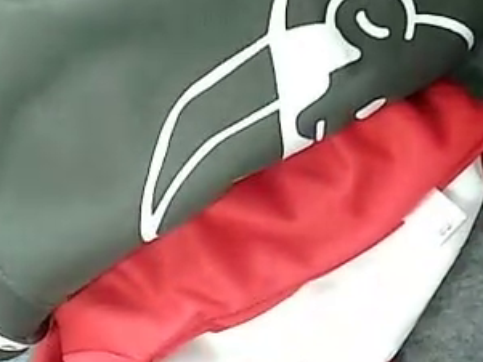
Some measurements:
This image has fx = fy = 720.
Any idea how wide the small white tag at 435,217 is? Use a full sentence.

The small white tag at 435,217 has a width of 1.4 cm.

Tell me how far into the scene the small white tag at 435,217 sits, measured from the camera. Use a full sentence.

Seen from the camera, the small white tag at 435,217 lies at a depth of 23.1 cm.

